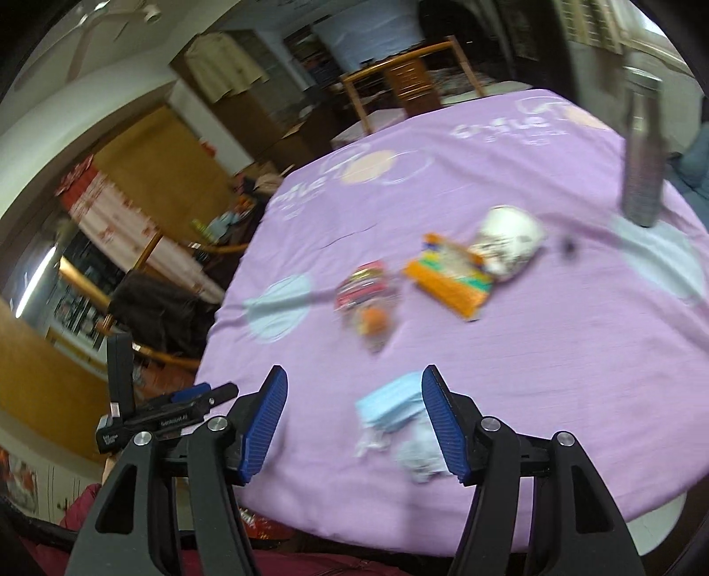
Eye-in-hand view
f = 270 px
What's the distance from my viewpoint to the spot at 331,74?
approximately 137.4 in

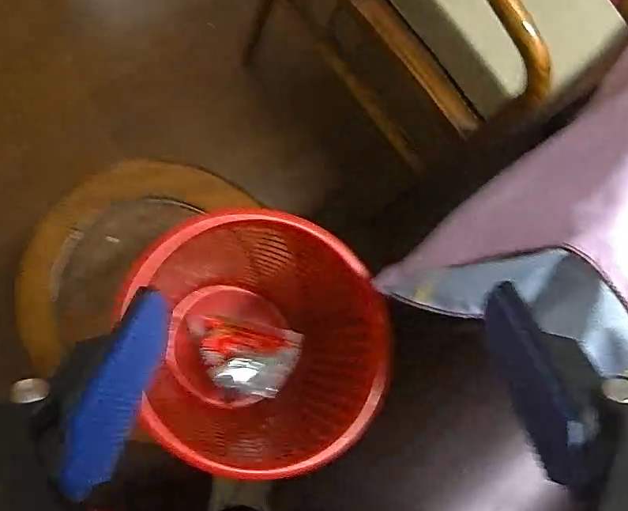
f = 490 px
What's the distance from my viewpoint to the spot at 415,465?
approximately 37.6 in

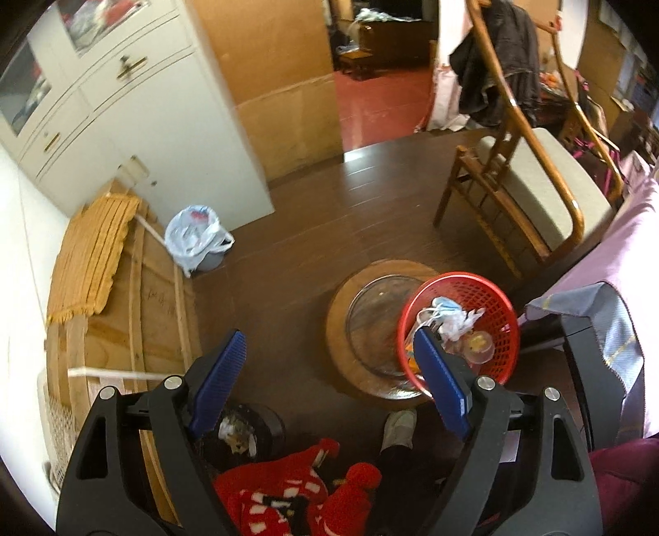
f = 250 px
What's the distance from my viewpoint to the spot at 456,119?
approximately 58.6 in

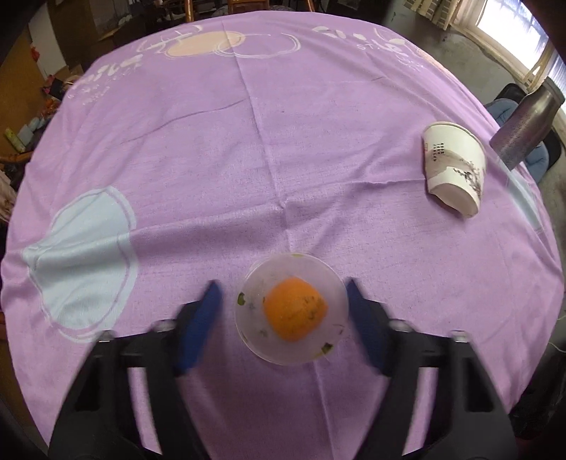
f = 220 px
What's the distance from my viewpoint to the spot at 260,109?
approximately 7.5 in

